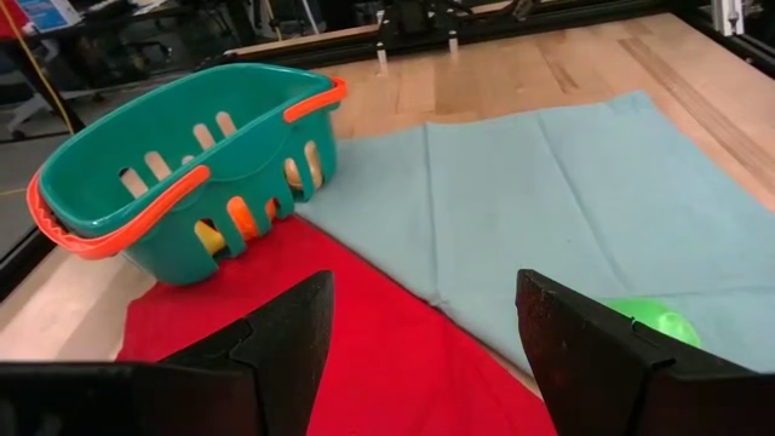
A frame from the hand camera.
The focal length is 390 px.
To fit around the tupperware @ 182,170, the fingers should spread 225 millimeters.
The camera is separated from the tupperware @ 182,170 by 243 millimeters.
